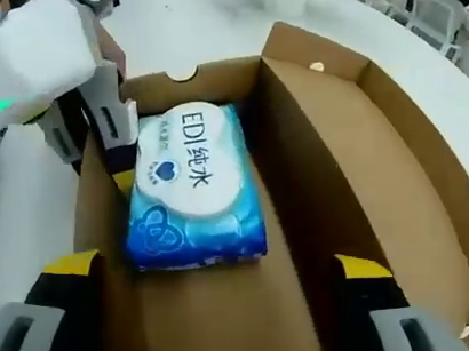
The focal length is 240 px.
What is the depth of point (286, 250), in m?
0.180
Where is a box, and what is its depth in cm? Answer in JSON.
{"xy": [359, 180], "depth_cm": 12.3}
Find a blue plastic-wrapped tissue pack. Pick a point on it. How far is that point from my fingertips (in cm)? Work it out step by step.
Where the fingertips would meet: at (226, 249), depth ~ 12.8 cm
Blue plastic-wrapped tissue pack: at (197, 217), depth ~ 14.7 cm
Ahead = object depth - fingertip depth = 14.7 - 12.8 = 1.9 cm
Right of the fingertips ~ -1.7 cm
Down from the fingertips ~ -1.3 cm
Total distance = sqrt(ahead**2 + right**2 + down**2) = sqrt(1.9**2 + (-1.7)**2 + (-1.3)**2) = 2.9 cm
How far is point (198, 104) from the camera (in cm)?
21.4
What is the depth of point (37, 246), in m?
0.192
